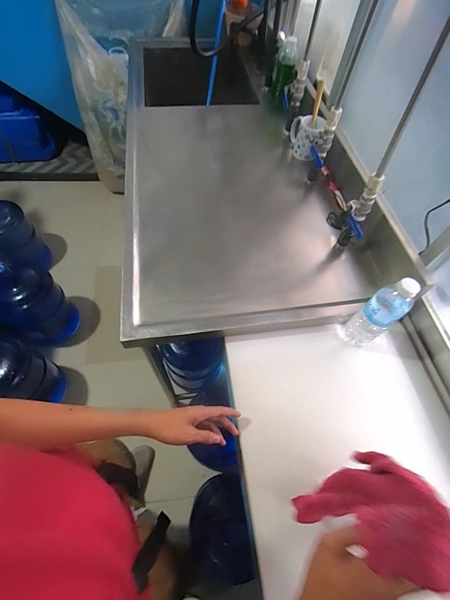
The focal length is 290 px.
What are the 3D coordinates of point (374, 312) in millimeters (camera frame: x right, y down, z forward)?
(282, 24, 548)

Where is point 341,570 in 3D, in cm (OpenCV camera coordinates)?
(10.6, 24.6, 26.5)

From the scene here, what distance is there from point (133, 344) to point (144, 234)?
32.3cm

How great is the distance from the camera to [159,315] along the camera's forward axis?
2.077 ft

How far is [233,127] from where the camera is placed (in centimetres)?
107.6

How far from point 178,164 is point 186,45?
0.905 metres

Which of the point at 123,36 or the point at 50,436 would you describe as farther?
the point at 123,36

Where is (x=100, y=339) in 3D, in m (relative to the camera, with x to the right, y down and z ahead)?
(-0.684, 0.214, 1.594)

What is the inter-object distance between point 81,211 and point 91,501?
2014 mm

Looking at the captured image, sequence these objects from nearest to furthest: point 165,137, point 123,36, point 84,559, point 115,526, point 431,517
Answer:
point 431,517 → point 84,559 → point 115,526 → point 165,137 → point 123,36

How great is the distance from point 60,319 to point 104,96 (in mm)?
1172

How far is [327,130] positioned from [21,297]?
127.0cm

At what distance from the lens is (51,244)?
1864mm

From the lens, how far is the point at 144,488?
4.021ft

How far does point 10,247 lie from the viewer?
1.424 m

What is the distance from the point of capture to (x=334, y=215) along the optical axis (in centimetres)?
81.4

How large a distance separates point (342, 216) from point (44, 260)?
1.619m

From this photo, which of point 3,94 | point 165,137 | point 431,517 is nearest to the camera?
point 431,517

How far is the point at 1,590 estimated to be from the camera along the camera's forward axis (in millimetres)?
217

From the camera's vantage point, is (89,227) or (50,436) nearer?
(50,436)

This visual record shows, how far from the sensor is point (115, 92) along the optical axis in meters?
1.505

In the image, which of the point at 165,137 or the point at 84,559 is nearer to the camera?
the point at 84,559

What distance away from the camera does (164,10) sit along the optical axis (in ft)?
4.844
